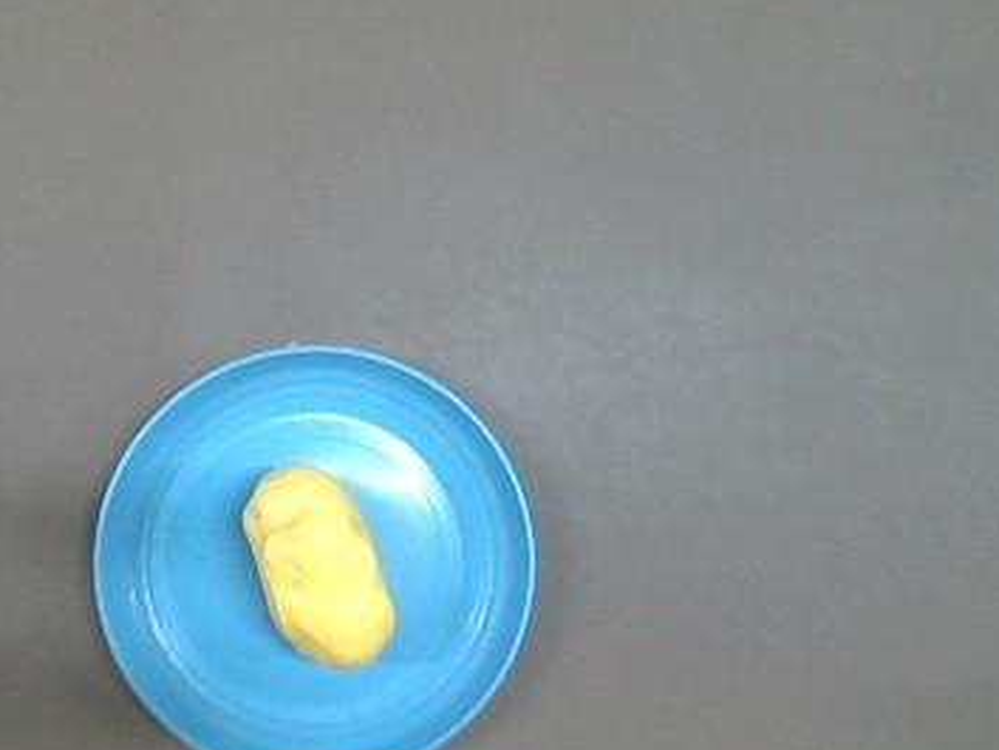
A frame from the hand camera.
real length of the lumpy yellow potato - 89 mm
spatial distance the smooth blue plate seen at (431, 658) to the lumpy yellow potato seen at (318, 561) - 88 mm
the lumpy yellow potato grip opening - 49 mm
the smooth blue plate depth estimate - 511 mm
